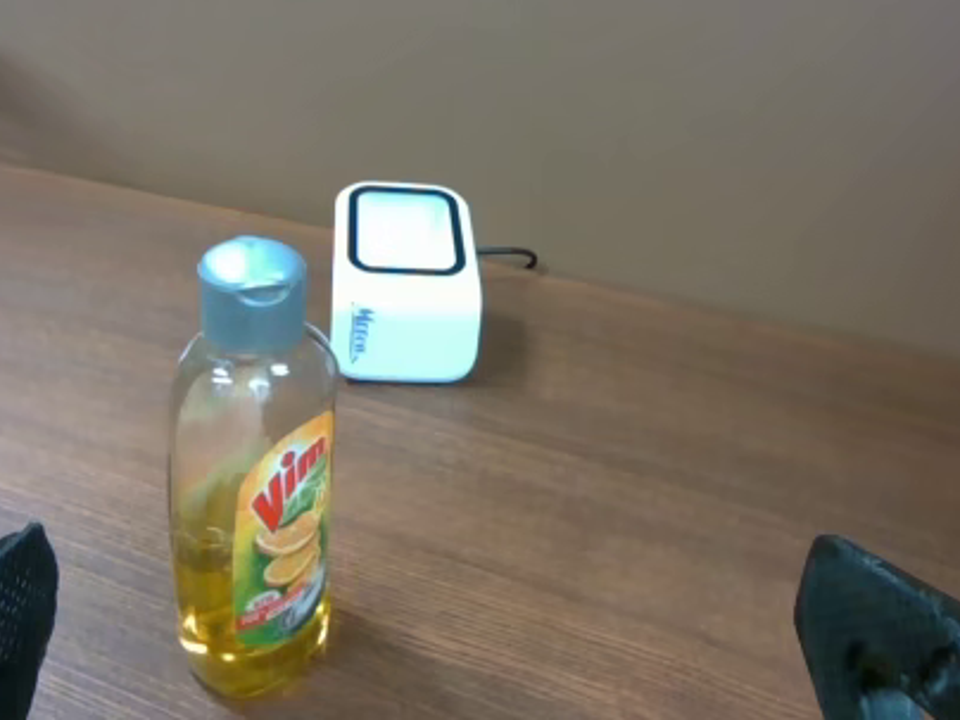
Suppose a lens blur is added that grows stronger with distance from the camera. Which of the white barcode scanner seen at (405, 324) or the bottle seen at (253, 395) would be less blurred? The bottle
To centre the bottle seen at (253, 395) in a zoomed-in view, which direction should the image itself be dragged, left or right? Right
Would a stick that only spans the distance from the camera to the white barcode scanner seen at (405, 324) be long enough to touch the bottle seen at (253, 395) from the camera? Yes
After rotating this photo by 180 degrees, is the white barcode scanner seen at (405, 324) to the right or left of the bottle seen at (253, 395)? Left
